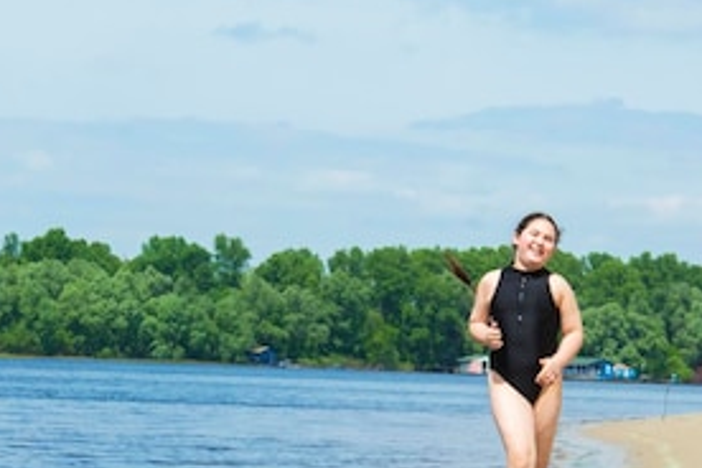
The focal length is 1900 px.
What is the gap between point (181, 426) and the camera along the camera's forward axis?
52.0 metres

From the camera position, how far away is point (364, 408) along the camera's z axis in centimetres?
7549

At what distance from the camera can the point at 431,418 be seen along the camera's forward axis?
63364 millimetres

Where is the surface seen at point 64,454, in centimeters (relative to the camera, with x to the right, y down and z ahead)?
(-537, 414, 3571)

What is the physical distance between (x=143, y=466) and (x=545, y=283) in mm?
20870

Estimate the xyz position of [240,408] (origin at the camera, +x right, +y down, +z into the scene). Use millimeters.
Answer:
(-4145, 6535, 71056)

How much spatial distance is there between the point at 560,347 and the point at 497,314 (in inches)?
18.7

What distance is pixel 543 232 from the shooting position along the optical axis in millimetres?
11545

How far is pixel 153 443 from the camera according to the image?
40533 millimetres

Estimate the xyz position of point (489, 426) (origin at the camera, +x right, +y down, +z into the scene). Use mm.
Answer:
(4148, 5749, 56473)

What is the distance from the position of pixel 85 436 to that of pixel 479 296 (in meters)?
33.1

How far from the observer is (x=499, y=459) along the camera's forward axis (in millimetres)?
36019

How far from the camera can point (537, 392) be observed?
11847 mm

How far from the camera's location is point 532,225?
1158cm

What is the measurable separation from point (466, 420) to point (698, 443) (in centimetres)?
2263

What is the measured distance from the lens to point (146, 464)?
32.5 metres
